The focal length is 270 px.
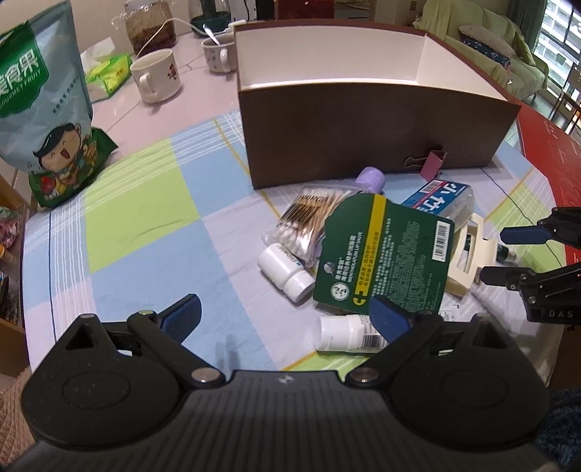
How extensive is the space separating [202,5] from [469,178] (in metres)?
0.797

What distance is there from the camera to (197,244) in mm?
257

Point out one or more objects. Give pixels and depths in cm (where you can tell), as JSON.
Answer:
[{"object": "brown box", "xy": [363, 120], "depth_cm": 23.0}, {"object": "snack bag", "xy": [40, 120]}, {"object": "green card", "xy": [385, 254], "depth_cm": 19.7}, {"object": "white bottle", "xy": [345, 332], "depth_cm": 18.4}]

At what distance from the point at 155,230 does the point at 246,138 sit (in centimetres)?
13.8

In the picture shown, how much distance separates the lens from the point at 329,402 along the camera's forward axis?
5.1cm

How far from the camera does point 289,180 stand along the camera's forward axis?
28.7 centimetres

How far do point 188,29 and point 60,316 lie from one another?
89.7 cm

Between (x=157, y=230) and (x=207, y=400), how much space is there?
0.822ft

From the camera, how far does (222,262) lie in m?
0.247

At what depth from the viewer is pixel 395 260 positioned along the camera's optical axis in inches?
7.74

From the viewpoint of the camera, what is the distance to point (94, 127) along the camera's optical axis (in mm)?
296

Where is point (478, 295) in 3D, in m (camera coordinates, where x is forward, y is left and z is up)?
(0.216, -0.196, -0.065)

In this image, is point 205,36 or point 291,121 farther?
point 205,36

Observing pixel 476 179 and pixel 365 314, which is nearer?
pixel 365 314

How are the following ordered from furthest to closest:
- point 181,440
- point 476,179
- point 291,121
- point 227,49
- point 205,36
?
point 205,36 → point 227,49 → point 476,179 → point 291,121 → point 181,440

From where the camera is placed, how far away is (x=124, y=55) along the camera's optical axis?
48.0 cm

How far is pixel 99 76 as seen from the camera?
43.5 cm

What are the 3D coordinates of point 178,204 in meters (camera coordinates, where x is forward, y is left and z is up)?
(0.284, 0.119, 0.030)
